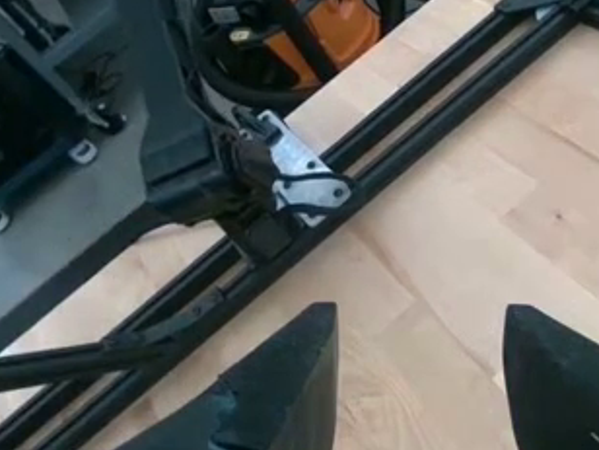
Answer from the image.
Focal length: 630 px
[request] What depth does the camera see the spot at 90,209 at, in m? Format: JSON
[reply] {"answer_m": 2.377}
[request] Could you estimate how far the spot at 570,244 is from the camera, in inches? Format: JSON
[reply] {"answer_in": 18.0}
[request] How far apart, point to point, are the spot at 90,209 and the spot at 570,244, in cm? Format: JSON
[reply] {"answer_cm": 214.7}
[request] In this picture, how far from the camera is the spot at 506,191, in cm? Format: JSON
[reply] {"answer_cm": 51.5}
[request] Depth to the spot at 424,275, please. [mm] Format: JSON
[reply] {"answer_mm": 507}
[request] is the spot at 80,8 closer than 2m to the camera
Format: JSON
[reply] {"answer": false}
